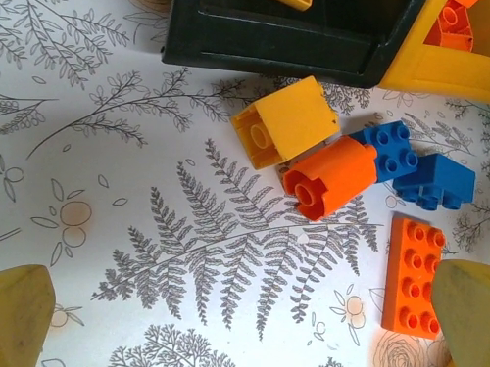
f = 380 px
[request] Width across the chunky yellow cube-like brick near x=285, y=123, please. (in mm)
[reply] 32 mm
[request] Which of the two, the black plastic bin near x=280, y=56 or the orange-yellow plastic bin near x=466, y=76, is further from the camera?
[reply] the orange-yellow plastic bin
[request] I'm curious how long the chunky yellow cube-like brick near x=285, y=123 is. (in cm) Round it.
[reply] 5 cm
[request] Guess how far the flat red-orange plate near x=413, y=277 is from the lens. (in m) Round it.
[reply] 0.22 m
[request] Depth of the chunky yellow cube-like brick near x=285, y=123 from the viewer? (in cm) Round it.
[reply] 18 cm
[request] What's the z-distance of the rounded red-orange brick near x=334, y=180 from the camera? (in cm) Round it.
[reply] 19 cm
